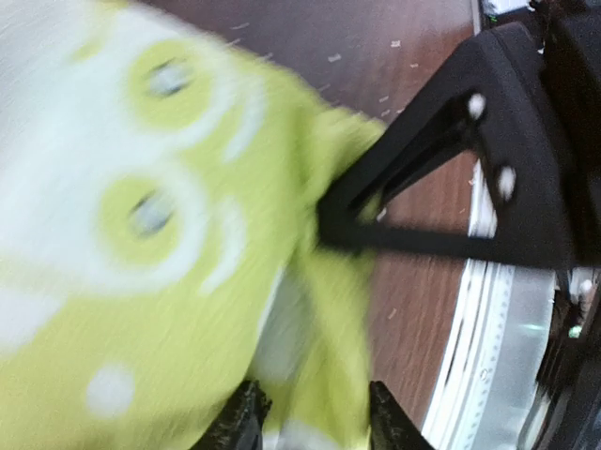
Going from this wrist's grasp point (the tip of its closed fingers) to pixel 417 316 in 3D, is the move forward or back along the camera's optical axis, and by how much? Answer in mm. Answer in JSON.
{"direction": "forward", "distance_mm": 73}

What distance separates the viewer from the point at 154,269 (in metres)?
0.073

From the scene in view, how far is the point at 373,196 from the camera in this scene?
9.9 centimetres

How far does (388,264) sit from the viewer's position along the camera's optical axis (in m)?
0.148

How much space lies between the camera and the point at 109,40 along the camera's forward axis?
6.4cm

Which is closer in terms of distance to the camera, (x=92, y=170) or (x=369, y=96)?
(x=92, y=170)

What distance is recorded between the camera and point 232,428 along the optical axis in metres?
0.065

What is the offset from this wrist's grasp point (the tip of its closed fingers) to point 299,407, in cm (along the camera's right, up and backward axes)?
(-0.4, -0.5, -0.2)

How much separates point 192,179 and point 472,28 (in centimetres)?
38.5

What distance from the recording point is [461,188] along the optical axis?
0.688ft

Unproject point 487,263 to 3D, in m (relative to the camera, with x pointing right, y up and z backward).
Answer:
(0.041, -0.007, -0.065)

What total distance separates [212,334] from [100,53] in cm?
8.4

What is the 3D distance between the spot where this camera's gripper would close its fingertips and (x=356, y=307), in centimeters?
3.4

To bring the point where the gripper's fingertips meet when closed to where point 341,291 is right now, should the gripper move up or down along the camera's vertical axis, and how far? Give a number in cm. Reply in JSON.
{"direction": "up", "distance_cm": 3.4}

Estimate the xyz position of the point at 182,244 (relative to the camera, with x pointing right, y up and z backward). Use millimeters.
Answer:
(-33, -3, -78)

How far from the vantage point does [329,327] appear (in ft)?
0.320

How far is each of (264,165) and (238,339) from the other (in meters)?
0.052

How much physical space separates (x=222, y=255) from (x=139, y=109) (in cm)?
4.6

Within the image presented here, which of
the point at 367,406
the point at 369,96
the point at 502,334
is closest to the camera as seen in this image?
the point at 367,406

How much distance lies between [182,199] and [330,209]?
4.4 cm

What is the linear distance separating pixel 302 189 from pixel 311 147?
14mm

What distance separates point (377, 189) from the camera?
0.096m

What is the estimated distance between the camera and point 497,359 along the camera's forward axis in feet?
0.892

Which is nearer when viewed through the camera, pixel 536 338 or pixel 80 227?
pixel 80 227

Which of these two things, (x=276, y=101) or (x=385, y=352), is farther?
(x=385, y=352)

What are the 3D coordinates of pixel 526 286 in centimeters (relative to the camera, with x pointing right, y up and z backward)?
(29.3, -7.0, -35.2)

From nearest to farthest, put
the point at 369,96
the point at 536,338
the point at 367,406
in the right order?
the point at 367,406
the point at 369,96
the point at 536,338
